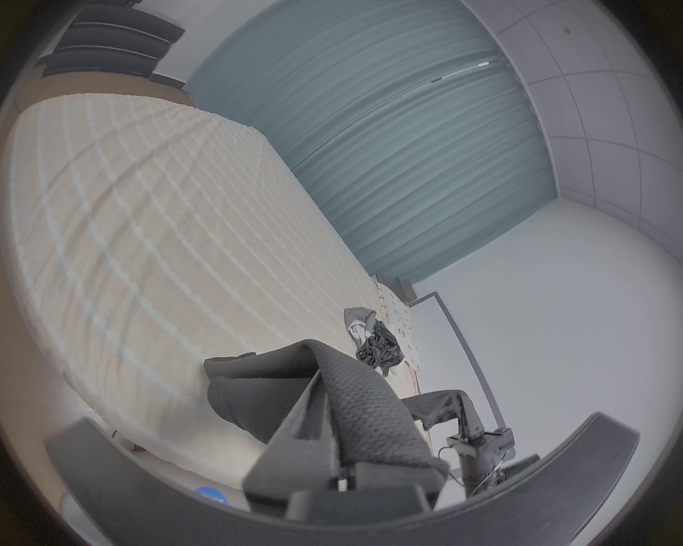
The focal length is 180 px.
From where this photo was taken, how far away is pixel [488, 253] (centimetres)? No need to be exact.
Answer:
161 centimetres
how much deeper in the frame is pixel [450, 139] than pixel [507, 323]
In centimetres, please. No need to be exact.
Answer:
25 centimetres
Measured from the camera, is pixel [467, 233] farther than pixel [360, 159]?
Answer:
yes
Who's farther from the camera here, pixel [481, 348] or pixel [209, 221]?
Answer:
pixel [481, 348]
